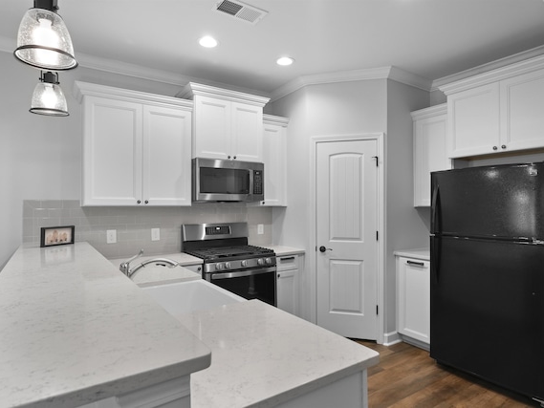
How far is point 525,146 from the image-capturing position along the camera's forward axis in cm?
267

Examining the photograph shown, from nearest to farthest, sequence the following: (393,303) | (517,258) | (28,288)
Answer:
1. (28,288)
2. (517,258)
3. (393,303)

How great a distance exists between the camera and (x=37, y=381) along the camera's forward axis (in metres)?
0.53

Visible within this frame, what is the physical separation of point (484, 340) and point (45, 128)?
152 inches

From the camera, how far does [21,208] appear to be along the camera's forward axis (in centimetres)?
287

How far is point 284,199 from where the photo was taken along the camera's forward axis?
3.90 meters

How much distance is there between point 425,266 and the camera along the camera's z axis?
3.17 metres

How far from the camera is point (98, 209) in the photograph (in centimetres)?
314

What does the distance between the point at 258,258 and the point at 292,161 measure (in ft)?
3.86

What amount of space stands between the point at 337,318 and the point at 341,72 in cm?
249

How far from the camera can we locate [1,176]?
2794 mm

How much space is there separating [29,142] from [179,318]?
96.9 inches

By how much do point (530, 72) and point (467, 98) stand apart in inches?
18.6

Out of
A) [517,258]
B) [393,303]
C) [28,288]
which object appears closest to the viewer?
[28,288]

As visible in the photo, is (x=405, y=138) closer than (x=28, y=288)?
No

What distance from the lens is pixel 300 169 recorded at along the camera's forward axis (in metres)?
3.75

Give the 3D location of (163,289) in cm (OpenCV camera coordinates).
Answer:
(-67, 52, 215)

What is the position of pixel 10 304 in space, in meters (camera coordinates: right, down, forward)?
(-0.74, 0.28, 0.99)

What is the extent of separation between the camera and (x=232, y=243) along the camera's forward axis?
12.3ft

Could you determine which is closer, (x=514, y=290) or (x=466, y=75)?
(x=514, y=290)

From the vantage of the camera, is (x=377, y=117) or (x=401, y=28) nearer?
(x=401, y=28)

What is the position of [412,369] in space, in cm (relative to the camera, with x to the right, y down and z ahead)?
(116, 136, 288)

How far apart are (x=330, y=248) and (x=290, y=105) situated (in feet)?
5.42
